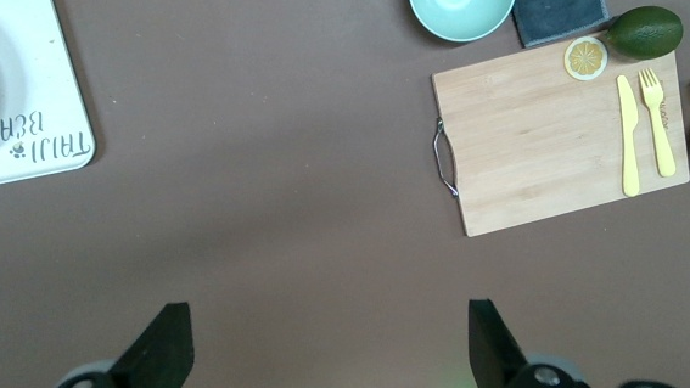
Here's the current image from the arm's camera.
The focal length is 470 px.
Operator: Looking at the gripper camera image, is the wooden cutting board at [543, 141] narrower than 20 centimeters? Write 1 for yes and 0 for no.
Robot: 0
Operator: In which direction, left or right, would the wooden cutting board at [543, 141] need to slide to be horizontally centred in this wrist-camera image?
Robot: Left
